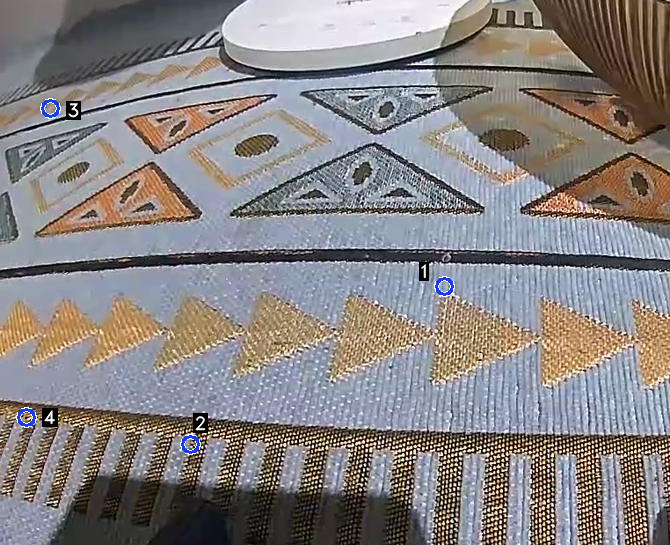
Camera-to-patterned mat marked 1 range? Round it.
15 cm
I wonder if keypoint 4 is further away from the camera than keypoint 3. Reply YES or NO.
NO
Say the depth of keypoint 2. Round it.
13 cm
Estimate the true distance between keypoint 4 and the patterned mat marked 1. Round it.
14 cm
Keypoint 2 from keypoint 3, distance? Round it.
29 cm
